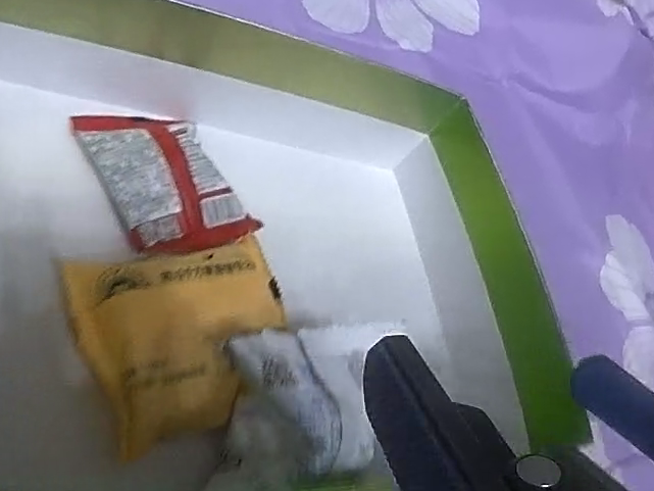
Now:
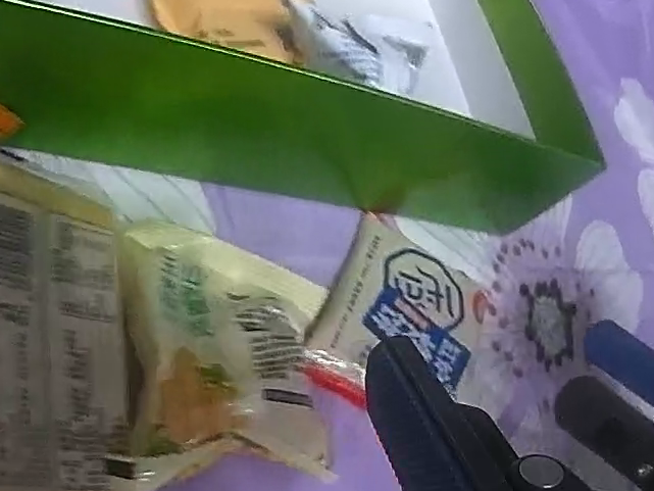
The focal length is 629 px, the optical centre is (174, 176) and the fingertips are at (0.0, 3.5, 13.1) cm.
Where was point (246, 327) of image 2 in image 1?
out of view
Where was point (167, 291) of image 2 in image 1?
out of view
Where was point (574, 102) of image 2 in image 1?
[558, 344]
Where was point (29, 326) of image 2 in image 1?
out of view
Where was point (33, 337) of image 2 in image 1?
out of view
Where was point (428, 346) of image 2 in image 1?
out of view
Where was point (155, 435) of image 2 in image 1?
out of view
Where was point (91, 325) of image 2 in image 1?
out of view
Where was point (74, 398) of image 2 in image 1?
out of view
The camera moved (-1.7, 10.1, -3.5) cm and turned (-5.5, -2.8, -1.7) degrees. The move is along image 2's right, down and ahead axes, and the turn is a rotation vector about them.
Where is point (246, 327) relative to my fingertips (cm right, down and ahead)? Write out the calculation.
Same point in image 1: out of view, so can't triangulate
Estimated depth ≈ 17.8 cm
Right of the camera = (x − centre x) × depth ÷ focal length = (246 − 174) × 17.8 ÷ 629 = 2.0 cm
Down from the camera = (y − centre y) × depth ÷ focal length = (327 − 176) × 17.8 ÷ 629 = 4.3 cm
From the fingertips = (right, down, depth) − fingertips = (2.0, 4.3, 17.8) − (0.0, 3.5, 13.1) = (2.0, 0.8, 4.7) cm
Would closing now pinch that exact spot? no
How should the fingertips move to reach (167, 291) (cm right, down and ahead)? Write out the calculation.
Same point in image 1: out of view, so can't triangulate
Estimated depth ≈ 18.5 cm
Right of the camera = (x − centre x) × depth ÷ focal length = (167 − 174) × 18.5 ÷ 629 = -0.2 cm
Down from the camera = (y − centre y) × depth ÷ focal length = (291 − 176) × 18.5 ÷ 629 = 3.4 cm
From the fingertips = (right, down, depth) − fingertips = (-0.2, 3.4, 18.5) − (0.0, 3.5, 13.1) = (-0.2, -0.1, 5.4) cm
Would closing now pinch that exact spot? no
